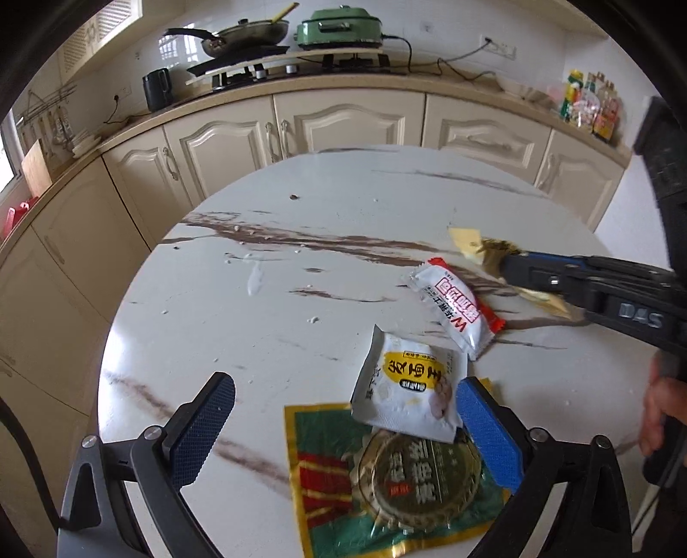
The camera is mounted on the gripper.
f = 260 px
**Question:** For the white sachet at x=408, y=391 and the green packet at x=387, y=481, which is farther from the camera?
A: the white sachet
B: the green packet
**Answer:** A: the white sachet

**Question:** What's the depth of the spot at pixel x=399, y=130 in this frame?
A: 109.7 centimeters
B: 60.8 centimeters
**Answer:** B: 60.8 centimeters

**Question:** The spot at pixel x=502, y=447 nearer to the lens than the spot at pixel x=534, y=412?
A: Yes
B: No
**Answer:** A: Yes

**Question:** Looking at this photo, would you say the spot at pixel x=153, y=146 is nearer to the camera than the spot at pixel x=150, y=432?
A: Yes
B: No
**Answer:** B: No

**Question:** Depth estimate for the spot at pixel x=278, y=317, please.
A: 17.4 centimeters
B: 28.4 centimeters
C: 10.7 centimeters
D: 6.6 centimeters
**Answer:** A: 17.4 centimeters

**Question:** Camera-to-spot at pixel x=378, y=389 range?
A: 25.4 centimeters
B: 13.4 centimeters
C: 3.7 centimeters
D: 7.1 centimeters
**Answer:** B: 13.4 centimeters

